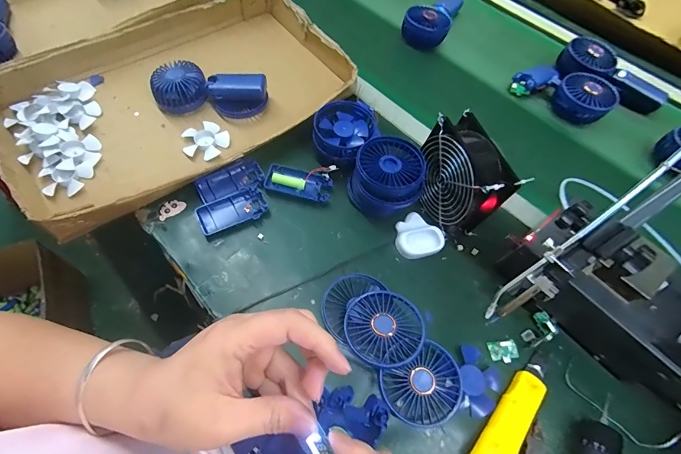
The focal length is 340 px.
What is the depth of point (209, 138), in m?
0.523
